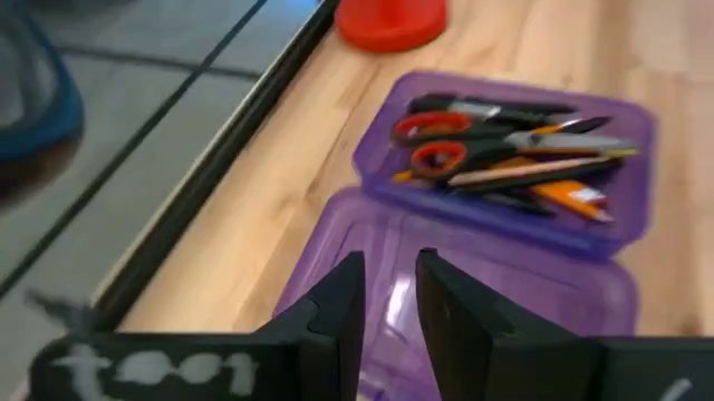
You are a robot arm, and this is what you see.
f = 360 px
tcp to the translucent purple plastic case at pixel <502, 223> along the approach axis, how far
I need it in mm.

144 millimetres

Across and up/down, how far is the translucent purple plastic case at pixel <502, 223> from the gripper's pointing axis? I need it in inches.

right: 3.7 inches, then down: 1.8 inches

